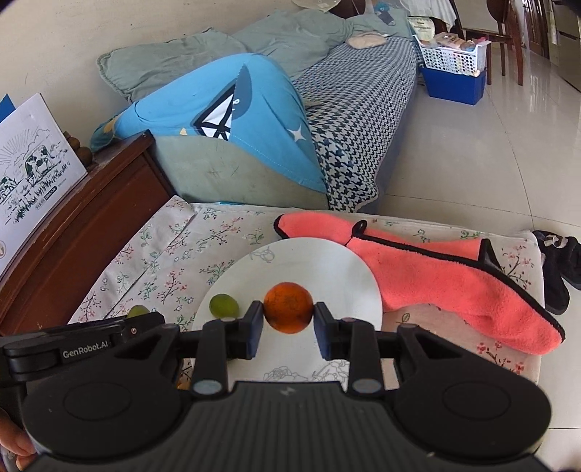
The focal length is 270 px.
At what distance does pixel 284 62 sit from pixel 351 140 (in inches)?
26.62

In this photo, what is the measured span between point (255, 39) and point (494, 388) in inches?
48.13

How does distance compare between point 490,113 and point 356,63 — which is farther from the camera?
point 490,113

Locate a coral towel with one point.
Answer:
[454, 283]

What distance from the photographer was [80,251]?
1.189 feet

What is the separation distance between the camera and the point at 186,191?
0.519 metres

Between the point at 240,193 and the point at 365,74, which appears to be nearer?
the point at 240,193

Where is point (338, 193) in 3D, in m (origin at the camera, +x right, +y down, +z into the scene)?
(0.093, -0.092, 0.474)

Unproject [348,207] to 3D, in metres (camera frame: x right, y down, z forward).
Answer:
(0.124, -0.073, 0.524)

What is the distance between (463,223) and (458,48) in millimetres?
1077

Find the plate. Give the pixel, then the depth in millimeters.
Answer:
(327,265), 282 millimeters

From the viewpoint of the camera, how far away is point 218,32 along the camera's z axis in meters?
0.809

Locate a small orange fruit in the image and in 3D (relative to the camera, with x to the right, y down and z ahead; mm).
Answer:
[288, 308], at (1, 32, 132)

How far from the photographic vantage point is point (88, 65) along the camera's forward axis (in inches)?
21.15

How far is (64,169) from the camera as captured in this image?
0.352 m

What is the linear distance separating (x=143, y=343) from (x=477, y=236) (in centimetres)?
32.6

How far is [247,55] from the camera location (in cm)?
28.3

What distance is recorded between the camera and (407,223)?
309 mm

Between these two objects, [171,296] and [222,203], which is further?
[222,203]

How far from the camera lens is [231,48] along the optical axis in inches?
31.61
